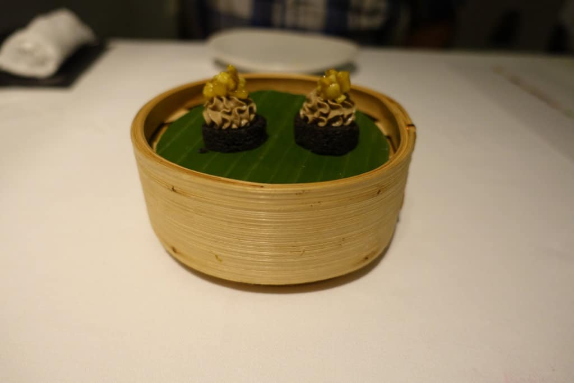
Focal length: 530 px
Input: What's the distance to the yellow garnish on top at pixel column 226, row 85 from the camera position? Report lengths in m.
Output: about 0.345m
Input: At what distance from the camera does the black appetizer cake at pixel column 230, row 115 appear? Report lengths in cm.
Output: about 34.8cm
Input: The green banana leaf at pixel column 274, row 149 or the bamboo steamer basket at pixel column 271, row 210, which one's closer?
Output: the bamboo steamer basket
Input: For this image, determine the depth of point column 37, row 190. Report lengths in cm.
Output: about 42.8cm
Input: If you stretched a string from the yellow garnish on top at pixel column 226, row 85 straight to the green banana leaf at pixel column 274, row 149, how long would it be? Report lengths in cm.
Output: about 5.3cm
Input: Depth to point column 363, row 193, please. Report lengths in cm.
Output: about 29.6cm
